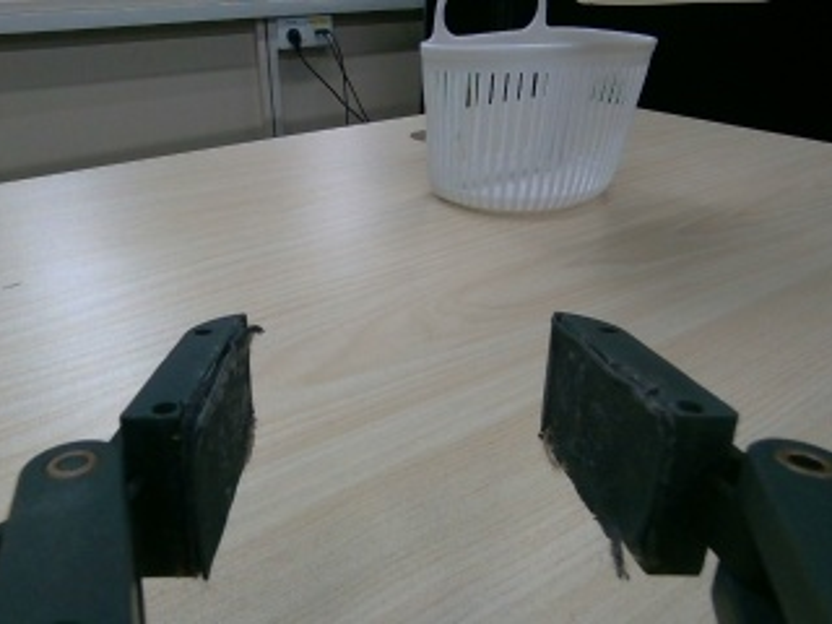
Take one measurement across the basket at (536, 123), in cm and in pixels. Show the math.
Actual span ≈ 13.2 cm
Opposite edges: (422, 79), (626, 140)
Apparent span = √((626 - 422)² + (140 - 79)²) = 213 px
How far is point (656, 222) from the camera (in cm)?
33.9
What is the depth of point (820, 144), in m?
0.48
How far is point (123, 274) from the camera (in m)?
0.29
